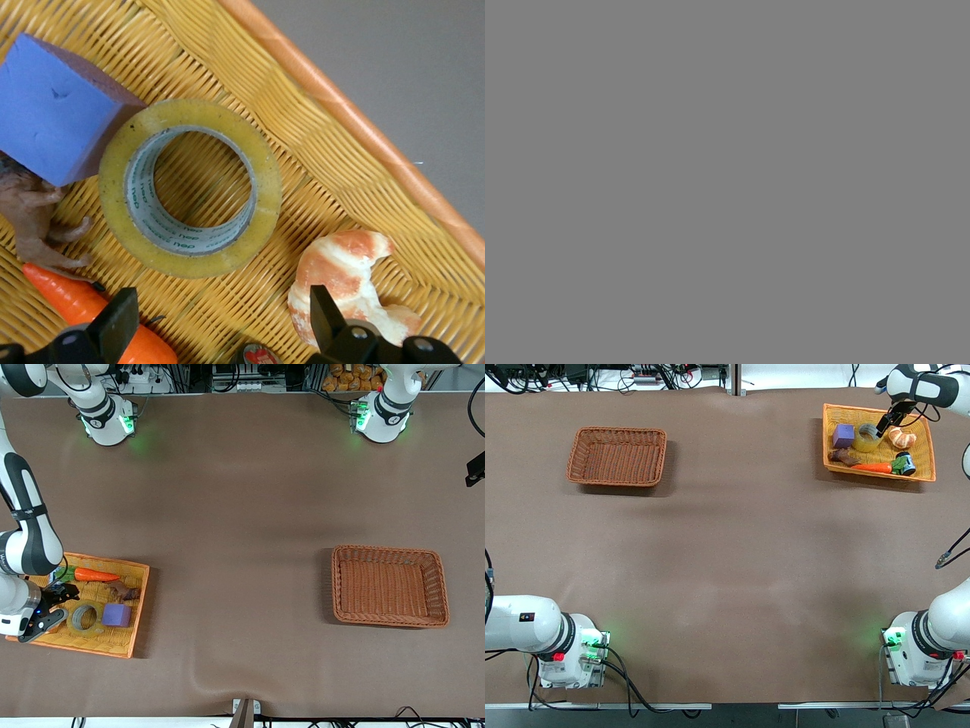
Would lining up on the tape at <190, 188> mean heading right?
no
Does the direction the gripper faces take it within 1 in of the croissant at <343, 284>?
no
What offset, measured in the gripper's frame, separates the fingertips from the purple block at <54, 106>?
left by 3.7 in, up by 4.0 in, forward by 0.3 in
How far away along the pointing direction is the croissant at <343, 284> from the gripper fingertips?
approximately 0.9 in
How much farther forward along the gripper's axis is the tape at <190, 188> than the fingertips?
approximately 2.9 in
